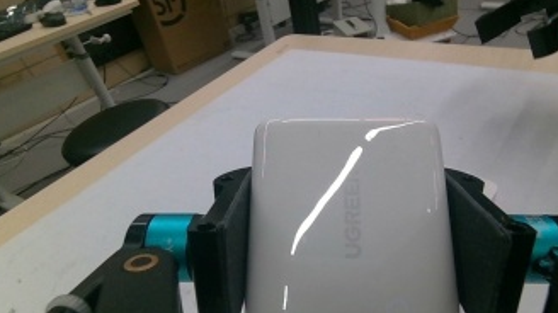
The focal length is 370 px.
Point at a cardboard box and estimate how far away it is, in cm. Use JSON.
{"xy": [179, 22], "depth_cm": 234.4}
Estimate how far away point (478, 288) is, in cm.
8.1
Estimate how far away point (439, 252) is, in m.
0.088
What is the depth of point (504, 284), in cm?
7.4
